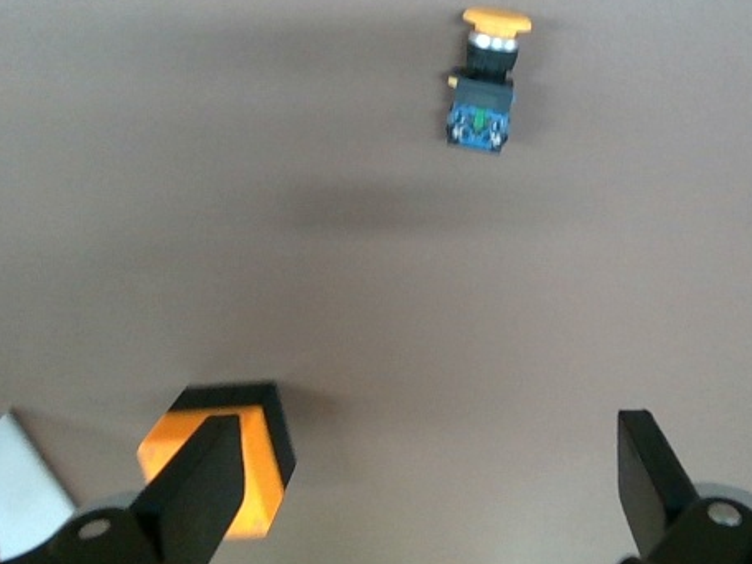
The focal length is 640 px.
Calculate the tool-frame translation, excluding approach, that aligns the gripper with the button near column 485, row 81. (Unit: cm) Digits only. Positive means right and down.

2.0, -9.7

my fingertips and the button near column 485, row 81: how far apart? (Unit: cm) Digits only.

22.9

